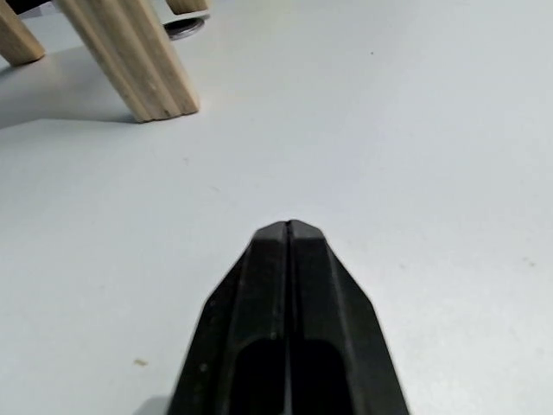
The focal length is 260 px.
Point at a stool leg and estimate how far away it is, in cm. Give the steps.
Location: (137, 61)
Edge pixels: (104, 71), (164, 30)
Apparent size = sqrt((164 - 104)**2 + (71 - 30)**2) = 73 px
Actual size ~ 4.2 cm
Depth = focal length * actual size / apparent size = 260 * 4.2 / 73 = 15.0 cm
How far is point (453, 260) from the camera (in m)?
0.086
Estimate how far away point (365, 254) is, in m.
0.088
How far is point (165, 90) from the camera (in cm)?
15.2
